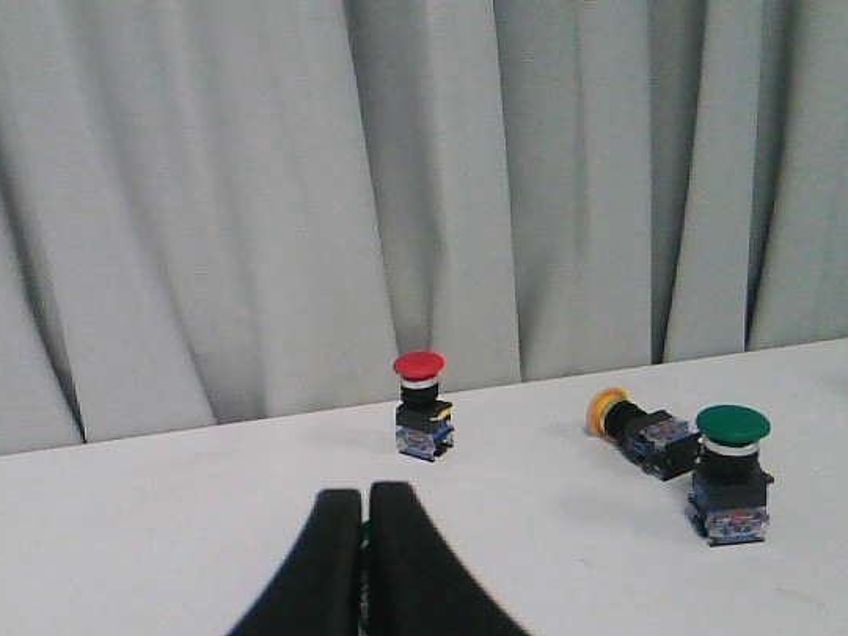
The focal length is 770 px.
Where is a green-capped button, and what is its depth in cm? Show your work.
Pixel: (731, 424)
Edge pixels: (698, 425), (768, 425)
Span in pixels = 768 − 698 = 70 px
True span ≈ 3.7 cm
Depth = focal length × true span / span in pixels = 770 × 3.7 / 70 = 40.7 cm
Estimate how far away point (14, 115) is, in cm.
55.8
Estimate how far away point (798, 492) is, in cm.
49.1
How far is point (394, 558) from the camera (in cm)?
9.3
